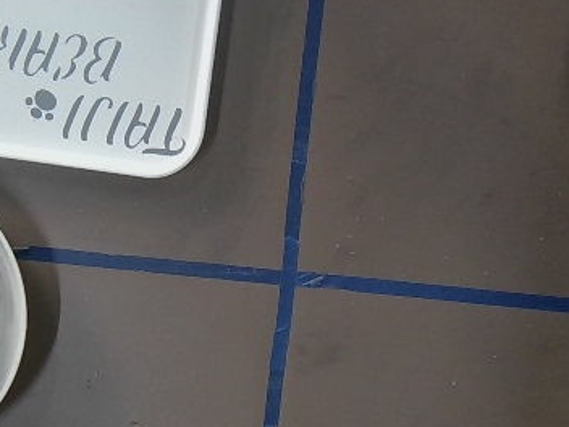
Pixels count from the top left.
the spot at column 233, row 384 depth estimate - 20 in
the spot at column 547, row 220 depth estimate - 20 in
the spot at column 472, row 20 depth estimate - 20 in
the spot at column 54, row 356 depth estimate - 19 in
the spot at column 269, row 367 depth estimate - 20 in
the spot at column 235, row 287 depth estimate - 20 in
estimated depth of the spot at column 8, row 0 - 19 in
